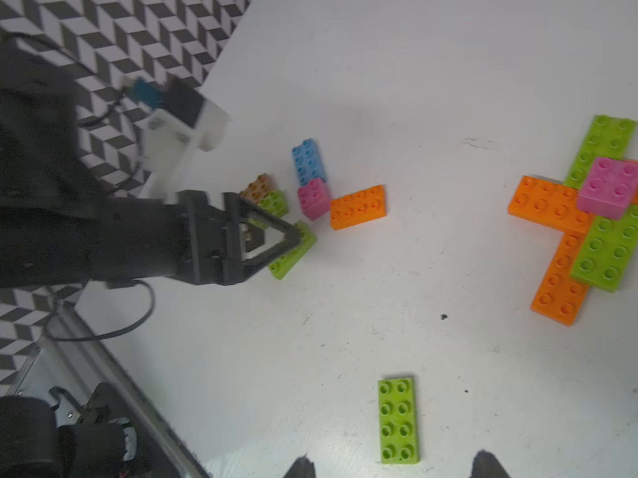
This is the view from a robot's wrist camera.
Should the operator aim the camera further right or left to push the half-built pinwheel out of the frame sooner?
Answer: Left.
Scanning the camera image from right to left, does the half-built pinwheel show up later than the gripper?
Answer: No.
